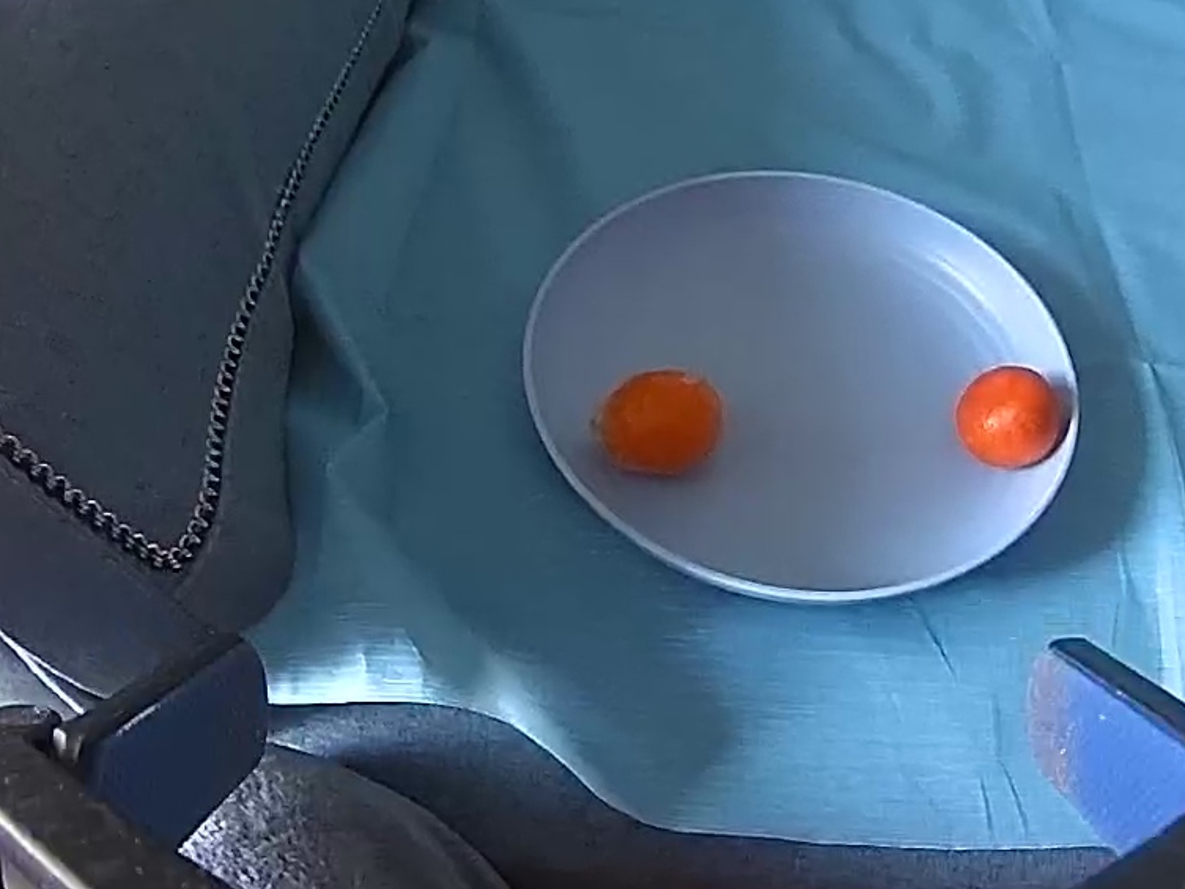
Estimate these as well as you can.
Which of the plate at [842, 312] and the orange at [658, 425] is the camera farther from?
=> plate
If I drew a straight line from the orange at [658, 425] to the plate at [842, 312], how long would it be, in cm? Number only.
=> 10.3
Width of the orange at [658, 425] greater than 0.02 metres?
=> Yes.
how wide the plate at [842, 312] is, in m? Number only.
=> 0.194
